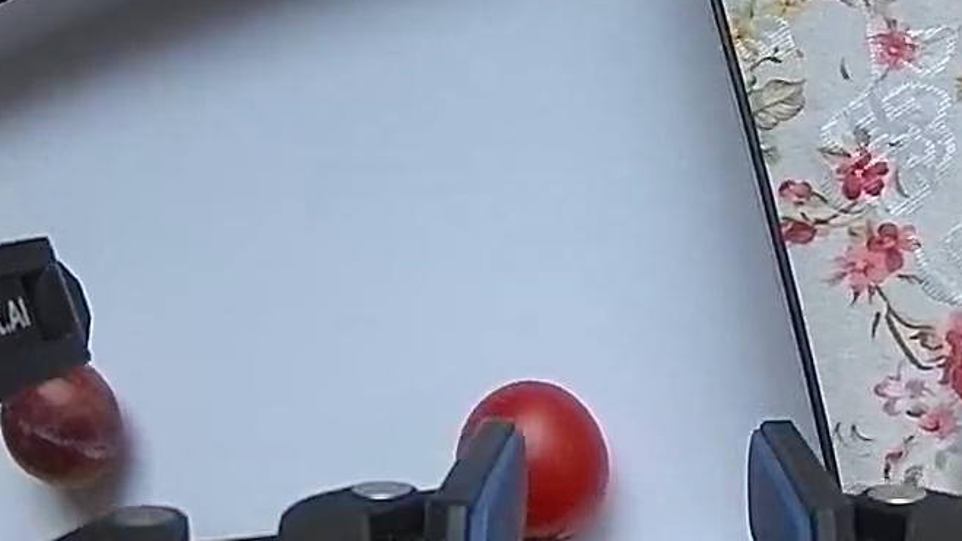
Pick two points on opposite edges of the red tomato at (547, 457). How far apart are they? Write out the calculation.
Physical span ≈ 3.6 cm
Edge pixels: (510, 382), (584, 529)
Apparent span = sqrt((584 - 510)^2 + (529 - 382)^2) = 165 px
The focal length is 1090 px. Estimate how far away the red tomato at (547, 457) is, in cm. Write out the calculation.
Distance = focal length * physical span / apparent span = 1090 * 3.6 / 165 = 23.8 cm
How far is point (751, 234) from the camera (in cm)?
25.3
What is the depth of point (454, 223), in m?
0.270
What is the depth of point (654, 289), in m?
0.255
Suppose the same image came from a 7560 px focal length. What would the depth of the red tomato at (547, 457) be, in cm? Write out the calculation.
Distance = focal length * physical span / apparent span = 7560 * 3.6 / 165 = 164.9 cm
